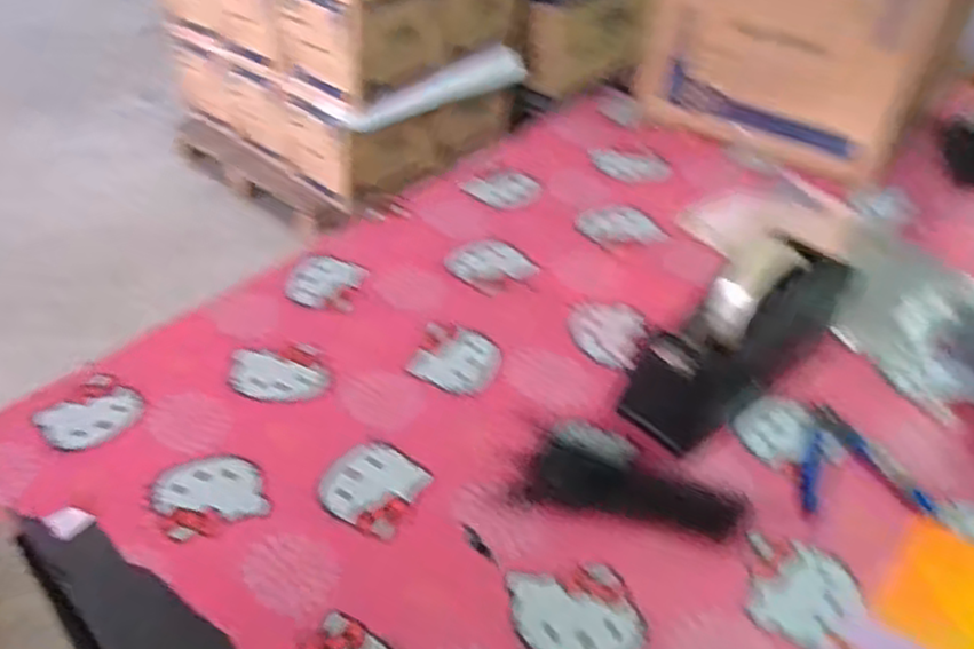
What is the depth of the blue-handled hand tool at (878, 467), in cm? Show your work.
Edges: (801, 505), (939, 505)
Actual size parallel to the image plane ≈ 10.3 cm
Size in the image = 939 - 801 = 138 px
Focal length ≈ 840 px
Distance from the camera = focal length × actual size / size in the image = 840 × 10.3 / 138 = 62.7 cm
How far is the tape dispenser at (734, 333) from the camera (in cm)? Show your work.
Edges: (643, 433), (827, 255)
Actual size parallel to the image plane ≈ 20.2 cm
Size in the image = √((827 - 643)² + (433 - 255)²) = 256 px
Distance from the camera = focal length × actual size / size in the image = 840 × 20.2 / 256 = 66.3 cm
